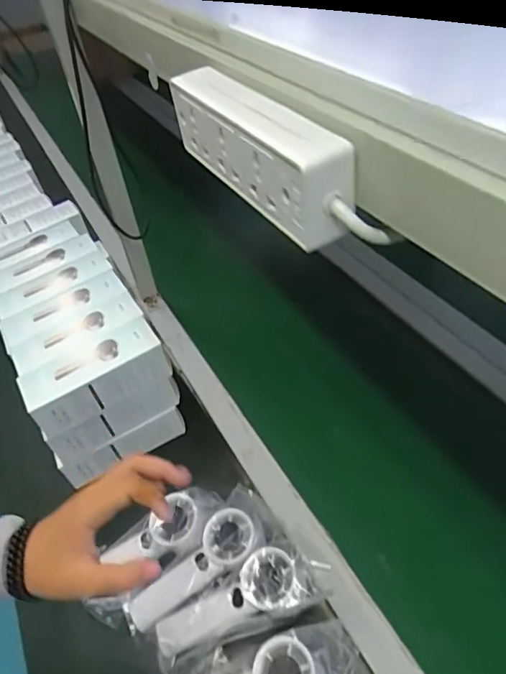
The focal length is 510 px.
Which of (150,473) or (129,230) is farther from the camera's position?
(129,230)

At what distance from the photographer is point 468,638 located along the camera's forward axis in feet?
1.738

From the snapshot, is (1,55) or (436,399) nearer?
(436,399)

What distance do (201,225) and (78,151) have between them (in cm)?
51.6

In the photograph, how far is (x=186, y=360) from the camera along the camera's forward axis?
80.7 cm

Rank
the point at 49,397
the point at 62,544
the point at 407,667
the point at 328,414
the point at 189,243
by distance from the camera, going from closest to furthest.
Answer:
the point at 62,544 < the point at 407,667 < the point at 49,397 < the point at 328,414 < the point at 189,243

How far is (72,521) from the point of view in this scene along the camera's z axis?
36.8 centimetres

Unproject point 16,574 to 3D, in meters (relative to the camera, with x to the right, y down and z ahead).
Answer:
(-0.170, 0.171, 0.365)

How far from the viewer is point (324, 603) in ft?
1.719

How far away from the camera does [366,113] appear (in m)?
0.234

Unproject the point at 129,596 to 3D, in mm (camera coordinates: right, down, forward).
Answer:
(-133, 280, 548)

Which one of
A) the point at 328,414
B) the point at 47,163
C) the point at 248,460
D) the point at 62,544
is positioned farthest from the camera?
the point at 47,163

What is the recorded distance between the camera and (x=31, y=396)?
1.865 ft

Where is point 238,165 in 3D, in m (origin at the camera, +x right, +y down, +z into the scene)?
(-0.009, -0.100, 0.297)

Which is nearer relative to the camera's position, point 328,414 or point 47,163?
point 328,414

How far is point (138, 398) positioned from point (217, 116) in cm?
42.3

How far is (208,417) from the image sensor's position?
0.736m

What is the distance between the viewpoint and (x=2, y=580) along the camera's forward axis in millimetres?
364

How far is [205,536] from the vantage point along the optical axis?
1.817ft

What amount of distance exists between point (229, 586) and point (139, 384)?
25.3 centimetres

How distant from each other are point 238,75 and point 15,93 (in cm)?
205.6

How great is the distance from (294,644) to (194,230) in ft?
2.889

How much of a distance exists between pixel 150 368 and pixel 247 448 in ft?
0.568
